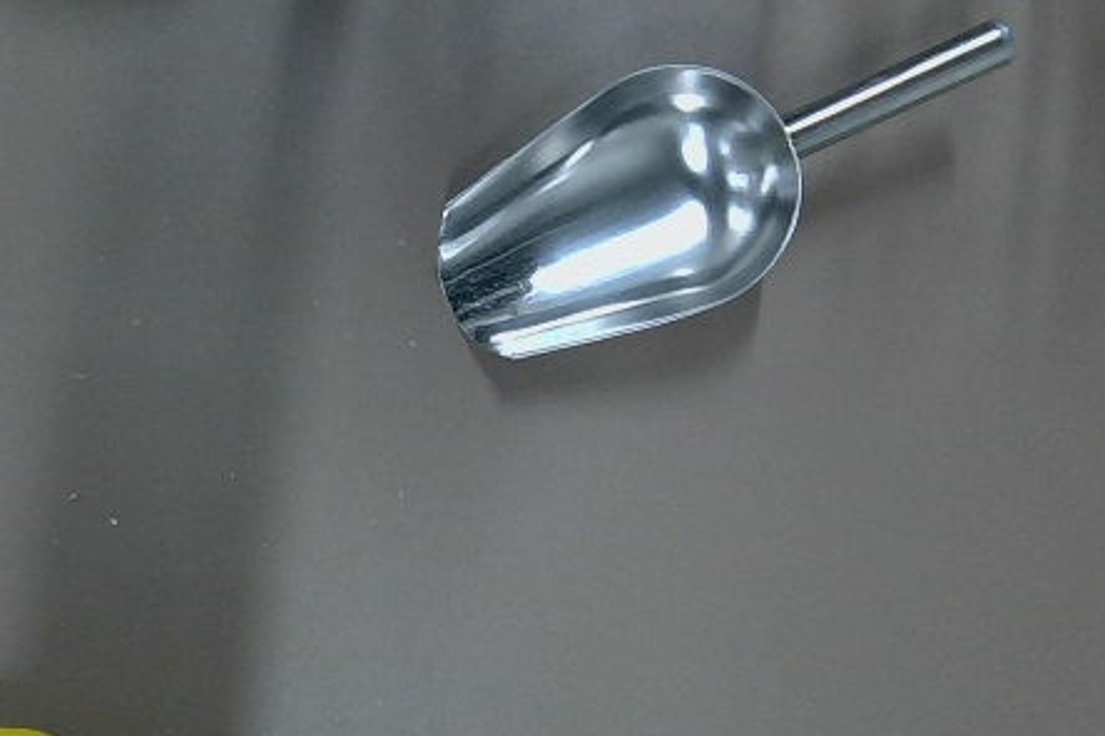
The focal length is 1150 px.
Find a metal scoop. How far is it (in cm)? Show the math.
Location: (645, 210)
Opposite edges: (448, 303), (1004, 25)
Size in pixels = √((1004 − 448)² + (303 − 25)²) = 622 px
Real size ≈ 24.3 cm
Depth = focal length × real size / size in pixels = 1150 × 24.3 / 622 = 44.9 cm
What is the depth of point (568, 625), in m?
0.484
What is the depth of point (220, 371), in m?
0.481
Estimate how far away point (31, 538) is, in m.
0.474
